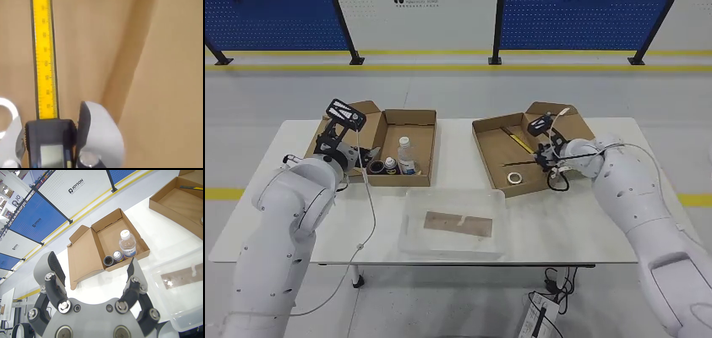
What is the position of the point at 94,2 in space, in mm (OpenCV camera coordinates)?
(-12, -106, 274)

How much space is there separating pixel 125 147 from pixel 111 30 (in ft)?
0.516

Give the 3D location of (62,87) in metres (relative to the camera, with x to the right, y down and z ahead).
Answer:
(-0.050, 0.005, 0.241)

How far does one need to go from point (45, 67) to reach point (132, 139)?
115mm

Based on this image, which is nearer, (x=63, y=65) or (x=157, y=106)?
(x=157, y=106)

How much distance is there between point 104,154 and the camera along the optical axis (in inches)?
3.65

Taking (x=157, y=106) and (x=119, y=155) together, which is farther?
(x=157, y=106)

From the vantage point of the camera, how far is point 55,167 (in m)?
0.102

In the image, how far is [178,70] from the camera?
0.724 ft

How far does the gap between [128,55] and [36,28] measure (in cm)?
13.1

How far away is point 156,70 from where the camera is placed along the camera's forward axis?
20.6 cm

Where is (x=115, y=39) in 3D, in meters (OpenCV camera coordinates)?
(0.016, -0.056, 0.273)

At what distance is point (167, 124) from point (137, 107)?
0.143 ft

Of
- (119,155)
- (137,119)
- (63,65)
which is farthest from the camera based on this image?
(63,65)

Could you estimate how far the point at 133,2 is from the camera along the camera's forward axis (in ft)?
0.950

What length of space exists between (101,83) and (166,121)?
0.090 meters

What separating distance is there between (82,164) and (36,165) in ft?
0.116

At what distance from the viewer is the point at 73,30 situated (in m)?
0.259

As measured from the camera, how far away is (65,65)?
248mm

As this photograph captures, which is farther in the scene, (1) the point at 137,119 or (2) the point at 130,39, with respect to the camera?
(2) the point at 130,39

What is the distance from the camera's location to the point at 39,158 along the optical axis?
0.101 meters

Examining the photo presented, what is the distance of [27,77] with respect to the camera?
23.2 centimetres

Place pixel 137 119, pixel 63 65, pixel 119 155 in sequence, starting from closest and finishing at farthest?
1. pixel 119 155
2. pixel 137 119
3. pixel 63 65
